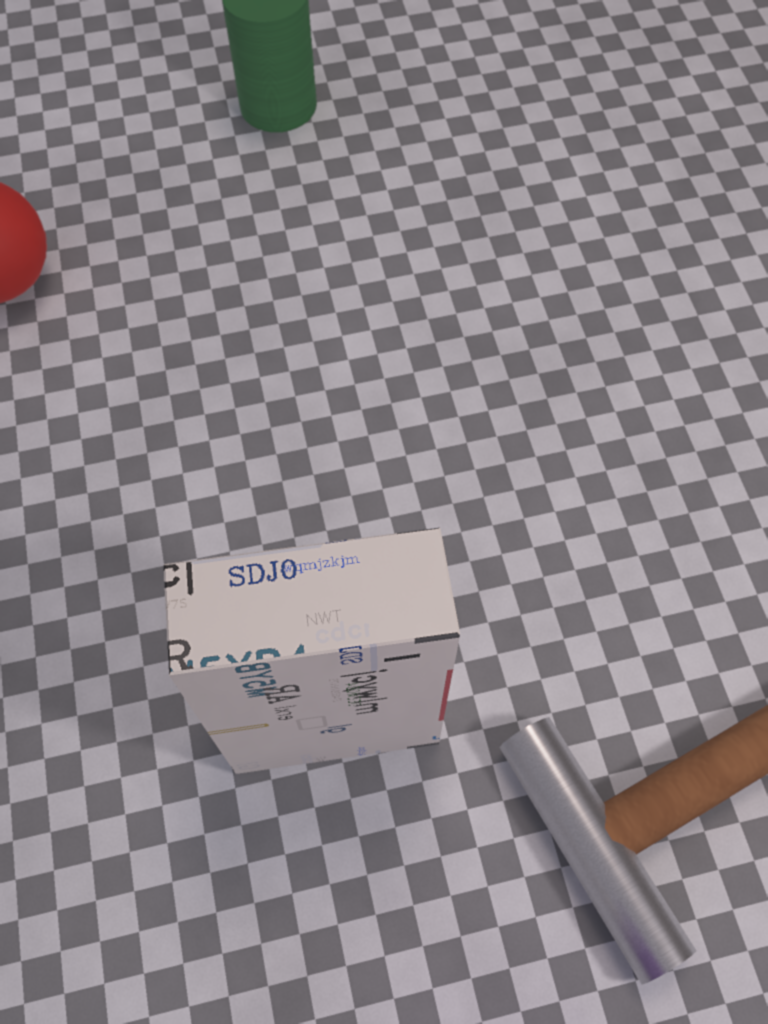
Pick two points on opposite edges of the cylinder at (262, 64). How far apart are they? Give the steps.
True size ≈ 4.8 cm
Endpoints: (233, 67), (313, 61)
Apparent size = √((313 - 233)² + (67 - 61)²) = 80 px
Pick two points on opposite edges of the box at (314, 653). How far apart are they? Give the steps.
True size ≈ 9.4 cm
Endpoints: (169, 673), (459, 634)
Apparent size = √((459 - 169)² + (673 - 634)²) = 293 px
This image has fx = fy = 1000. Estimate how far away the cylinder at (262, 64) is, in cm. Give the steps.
Distance from the camera = focal length · true size / apparent size = 1000 · 4.8 / 80 = 60.0 cm
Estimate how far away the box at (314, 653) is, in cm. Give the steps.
Distance from the camera = focal length · true size / apparent size = 1000 · 9.4 / 293 = 32.1 cm
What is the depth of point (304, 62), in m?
0.599
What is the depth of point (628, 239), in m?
0.594
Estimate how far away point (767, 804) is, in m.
0.449
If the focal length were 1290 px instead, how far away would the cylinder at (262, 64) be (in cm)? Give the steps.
Distance from the camera = focal length · true size / apparent size = 1290 · 4.8 / 80 = 77.4 cm
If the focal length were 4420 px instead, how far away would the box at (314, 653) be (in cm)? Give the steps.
Distance from the camera = focal length · true size / apparent size = 4420 · 9.4 / 293 = 141.8 cm
